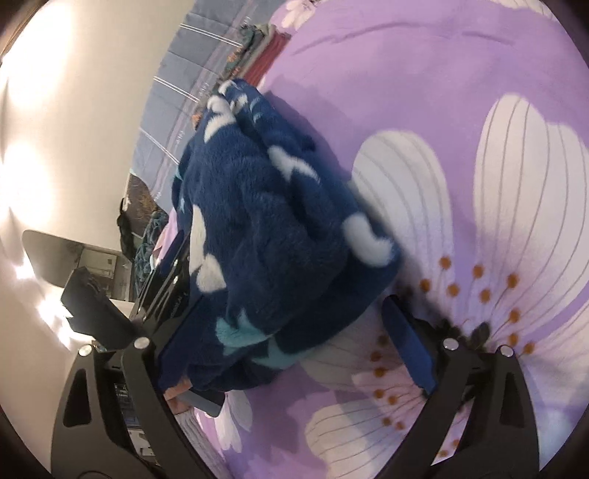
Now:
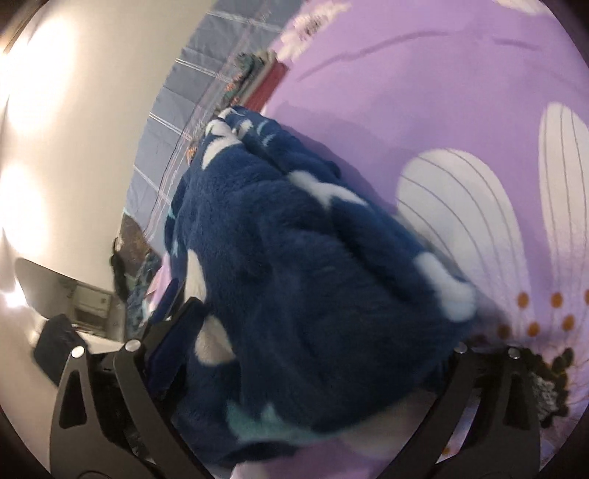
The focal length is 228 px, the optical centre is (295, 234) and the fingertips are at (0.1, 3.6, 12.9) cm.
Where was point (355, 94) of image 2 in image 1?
[333, 76]
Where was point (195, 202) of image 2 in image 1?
[198, 167]
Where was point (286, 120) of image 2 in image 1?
[280, 93]
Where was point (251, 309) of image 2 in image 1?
[237, 246]
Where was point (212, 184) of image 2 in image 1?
[211, 156]
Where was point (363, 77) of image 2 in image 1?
[341, 61]
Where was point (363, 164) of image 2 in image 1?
[332, 138]
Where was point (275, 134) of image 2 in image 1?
[263, 113]
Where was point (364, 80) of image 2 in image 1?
[342, 64]
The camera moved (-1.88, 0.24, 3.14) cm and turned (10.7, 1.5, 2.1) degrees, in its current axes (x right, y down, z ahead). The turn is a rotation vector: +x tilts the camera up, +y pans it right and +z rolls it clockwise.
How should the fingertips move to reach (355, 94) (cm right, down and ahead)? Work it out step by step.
Same point in image 1: (333, 76)
Lens distortion: too large to triangulate
Depth by eye: about 13.0 cm
Right of the camera: about 4.1 cm
Down from the camera: about -9.5 cm
From the fingertips = (right, down, depth) - fingertips = (4.1, -9.5, 13.0) - (0.1, 3.6, 12.9) = (4.0, -13.1, 0.1) cm
If I closed now, would that point be between the fingertips? no
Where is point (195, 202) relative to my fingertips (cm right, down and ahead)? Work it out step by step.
Same point in image 1: (198, 167)
Lens distortion: too large to triangulate
Depth by eye: about 13.3 cm
Right of the camera: about -6.3 cm
Down from the camera: about -2.0 cm
From the fingertips = (right, down, depth) - fingertips = (-6.3, -2.0, 13.3) - (0.1, 3.6, 12.9) = (-6.4, -5.6, 0.4) cm
If I closed now, would that point be between the fingertips? no
